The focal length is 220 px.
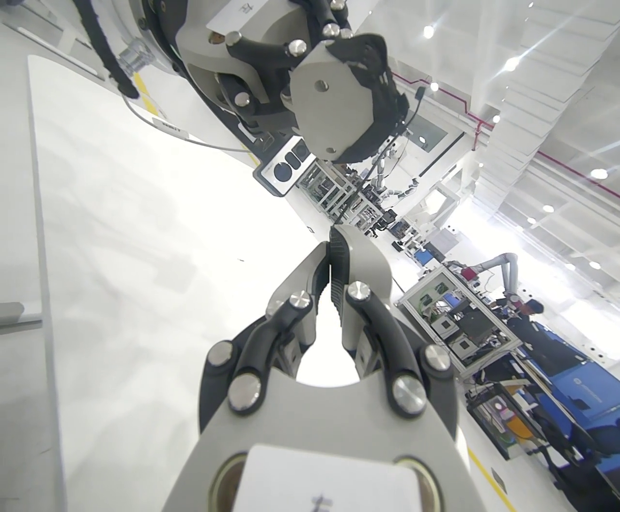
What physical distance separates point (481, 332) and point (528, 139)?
4.129 m

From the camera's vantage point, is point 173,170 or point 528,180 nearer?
point 173,170

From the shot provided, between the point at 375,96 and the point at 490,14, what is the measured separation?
5.886 meters

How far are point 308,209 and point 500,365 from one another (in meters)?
3.428

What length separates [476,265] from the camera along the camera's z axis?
10.743ft

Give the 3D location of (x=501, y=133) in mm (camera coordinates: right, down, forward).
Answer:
(3869, -2382, 4835)

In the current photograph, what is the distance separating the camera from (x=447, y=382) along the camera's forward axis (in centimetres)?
6.2

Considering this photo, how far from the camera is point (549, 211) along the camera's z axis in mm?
5756

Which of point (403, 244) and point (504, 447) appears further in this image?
point (403, 244)

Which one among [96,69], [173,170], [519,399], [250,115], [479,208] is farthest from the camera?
[479,208]

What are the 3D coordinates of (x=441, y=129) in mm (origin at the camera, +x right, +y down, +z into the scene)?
(3457, -3381, 6600)

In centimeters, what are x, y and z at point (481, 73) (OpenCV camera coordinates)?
(316.5, -343.5, 447.2)

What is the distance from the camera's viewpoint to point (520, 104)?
4.066m

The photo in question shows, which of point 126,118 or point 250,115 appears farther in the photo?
point 126,118

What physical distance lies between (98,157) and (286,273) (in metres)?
0.353

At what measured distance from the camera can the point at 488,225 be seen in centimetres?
644.8

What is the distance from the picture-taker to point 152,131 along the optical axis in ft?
1.626

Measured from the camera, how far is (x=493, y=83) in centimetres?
444.3

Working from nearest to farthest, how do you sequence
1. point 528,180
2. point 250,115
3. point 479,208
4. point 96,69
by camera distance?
1. point 250,115
2. point 96,69
3. point 528,180
4. point 479,208

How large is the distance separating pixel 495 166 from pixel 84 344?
740.6 centimetres

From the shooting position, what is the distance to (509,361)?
274.0 centimetres

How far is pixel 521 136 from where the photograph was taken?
176.67 inches

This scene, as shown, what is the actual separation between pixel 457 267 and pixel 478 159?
412.7cm
